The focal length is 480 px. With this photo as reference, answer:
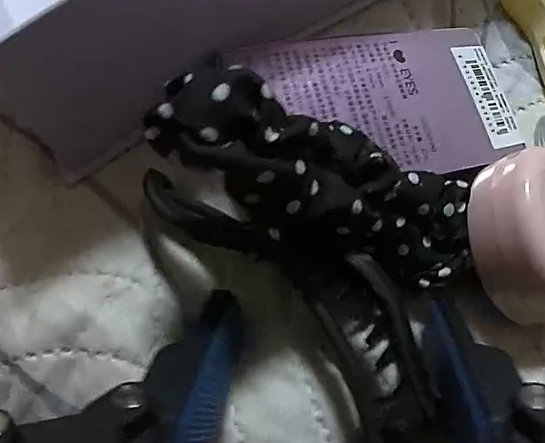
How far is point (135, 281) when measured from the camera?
123mm

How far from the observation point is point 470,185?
4.83 inches

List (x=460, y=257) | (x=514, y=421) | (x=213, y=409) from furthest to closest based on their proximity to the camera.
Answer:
(x=460, y=257) > (x=213, y=409) > (x=514, y=421)

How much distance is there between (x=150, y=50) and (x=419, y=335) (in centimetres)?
10.1

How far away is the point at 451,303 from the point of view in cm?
11.0

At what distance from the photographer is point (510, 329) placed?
0.401 ft

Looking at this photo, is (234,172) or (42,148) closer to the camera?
(234,172)

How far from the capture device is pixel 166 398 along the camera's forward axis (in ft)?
0.278

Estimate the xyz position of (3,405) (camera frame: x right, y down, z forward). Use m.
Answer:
(-0.079, 0.054, 0.116)

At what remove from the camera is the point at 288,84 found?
13.1cm

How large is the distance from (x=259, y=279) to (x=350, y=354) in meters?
0.030

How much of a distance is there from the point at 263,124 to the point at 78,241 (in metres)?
0.068

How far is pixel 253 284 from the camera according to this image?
12.5 centimetres

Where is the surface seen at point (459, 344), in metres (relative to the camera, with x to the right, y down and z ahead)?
(0.040, 0.027, 0.096)

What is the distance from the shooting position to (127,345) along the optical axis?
11.7 cm

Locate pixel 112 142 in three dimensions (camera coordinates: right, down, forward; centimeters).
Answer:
(-4.7, -2.2, 13.4)

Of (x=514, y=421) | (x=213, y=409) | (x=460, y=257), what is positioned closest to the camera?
(x=514, y=421)

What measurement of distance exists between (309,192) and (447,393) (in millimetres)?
54

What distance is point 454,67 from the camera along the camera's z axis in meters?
0.141

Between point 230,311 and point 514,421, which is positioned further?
point 230,311

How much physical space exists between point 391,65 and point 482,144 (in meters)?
0.037

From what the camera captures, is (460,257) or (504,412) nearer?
(504,412)

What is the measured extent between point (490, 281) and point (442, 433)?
0.041 m
